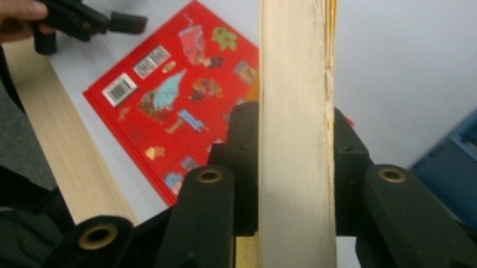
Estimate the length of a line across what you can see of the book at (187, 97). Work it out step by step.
Actual span: about 17.3 cm
Edge pixels: (126, 149), (251, 44)
Span in pixels = sqrt((251 - 126)^2 + (149 - 44)^2) = 163 px
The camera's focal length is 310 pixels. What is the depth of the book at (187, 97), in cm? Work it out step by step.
Distance from the camera = focal length * actual span / span in pixels = 310 * 17.3 / 163 = 32.9 cm
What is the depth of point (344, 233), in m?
0.079
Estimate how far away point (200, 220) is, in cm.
5.7
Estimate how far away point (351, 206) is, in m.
0.078
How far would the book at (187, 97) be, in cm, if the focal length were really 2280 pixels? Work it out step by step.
Distance from the camera = focal length * actual span / span in pixels = 2280 * 17.3 / 163 = 242.0 cm
